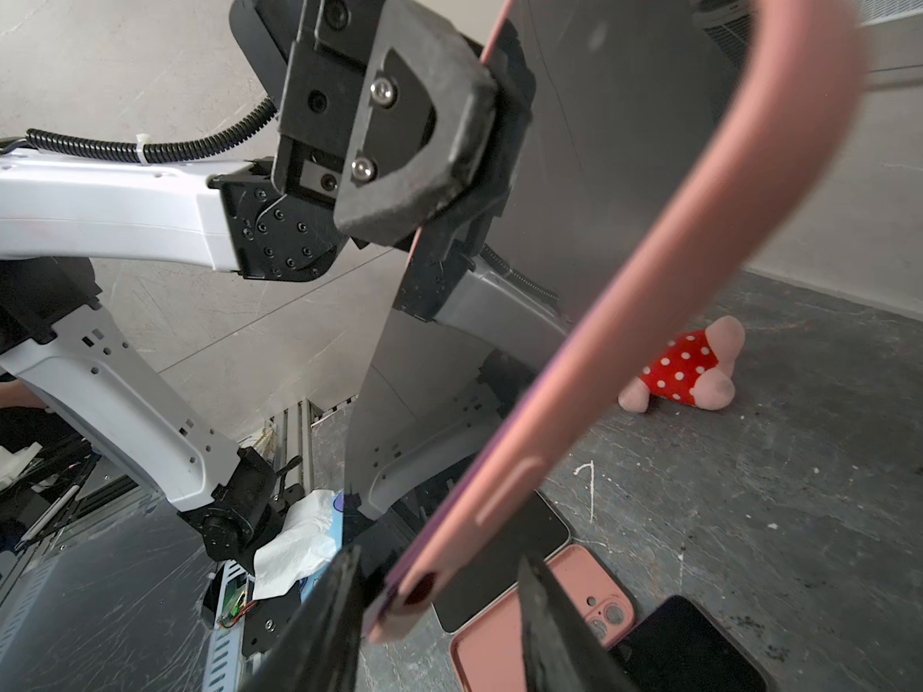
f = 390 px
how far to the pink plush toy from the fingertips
Estimated at 40.6 cm.

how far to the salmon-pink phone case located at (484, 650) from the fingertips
Estimated at 30.7 cm.

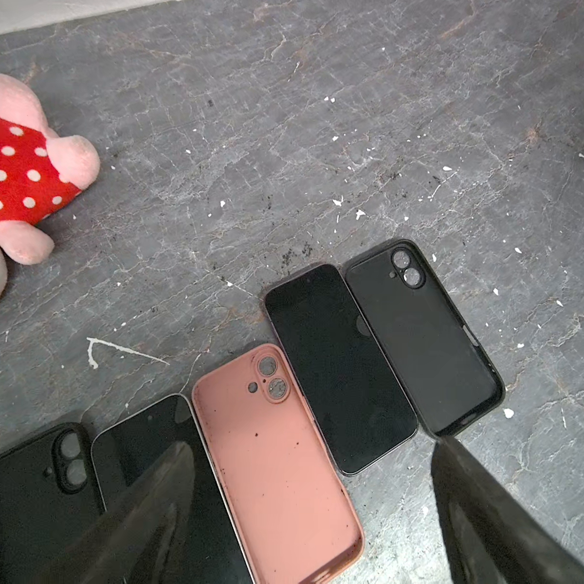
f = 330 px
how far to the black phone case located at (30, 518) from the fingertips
Estimated at 24.5 cm.

